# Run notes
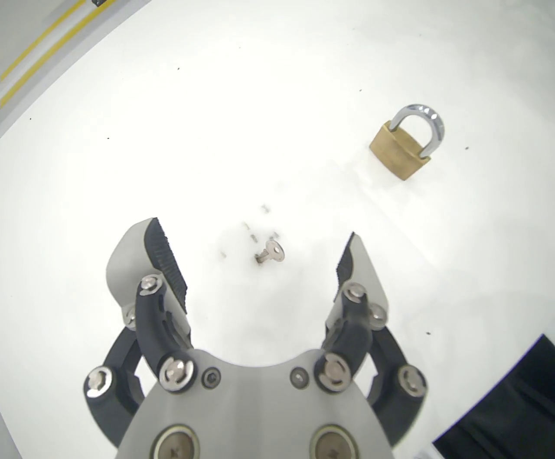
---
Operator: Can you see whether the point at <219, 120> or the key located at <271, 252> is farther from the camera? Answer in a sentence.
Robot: In this photo, of the point at <219, 120> and the key located at <271, 252>, the more distant one is the point at <219, 120>.
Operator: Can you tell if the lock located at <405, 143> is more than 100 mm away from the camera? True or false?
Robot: true
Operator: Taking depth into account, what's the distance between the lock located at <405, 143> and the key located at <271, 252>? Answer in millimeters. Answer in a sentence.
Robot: As the crow flies, the lock located at <405, 143> to the key located at <271, 252> is 136 mm.
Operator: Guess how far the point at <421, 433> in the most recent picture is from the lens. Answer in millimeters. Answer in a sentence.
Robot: The z-distance from the camera to the point at <421, 433> in the most recent picture is 148 mm.
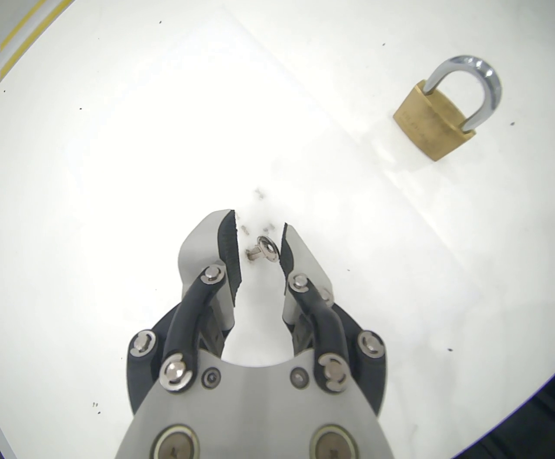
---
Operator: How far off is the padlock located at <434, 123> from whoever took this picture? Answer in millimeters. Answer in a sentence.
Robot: The range from the camera to the padlock located at <434, 123> is 119 mm.
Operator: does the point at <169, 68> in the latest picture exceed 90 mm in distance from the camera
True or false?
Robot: true
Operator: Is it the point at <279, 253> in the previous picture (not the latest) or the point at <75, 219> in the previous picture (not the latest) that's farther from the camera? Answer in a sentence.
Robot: Comparing how far the point at <279, 253> in the previous picture (not the latest) and the point at <75, 219> in the previous picture (not the latest) are from the camera, the farther is the point at <75, 219> in the previous picture (not the latest).
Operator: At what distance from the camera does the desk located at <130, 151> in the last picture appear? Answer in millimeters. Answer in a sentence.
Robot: Measured from the camera, the desk located at <130, 151> in the last picture is 179 mm away.
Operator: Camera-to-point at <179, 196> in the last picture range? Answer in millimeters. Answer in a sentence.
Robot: The distance from the camera to the point at <179, 196> in the last picture comes out to 167 mm.
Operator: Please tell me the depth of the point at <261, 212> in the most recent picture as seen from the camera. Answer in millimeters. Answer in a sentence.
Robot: From the lens, the point at <261, 212> in the most recent picture is about 155 mm away.
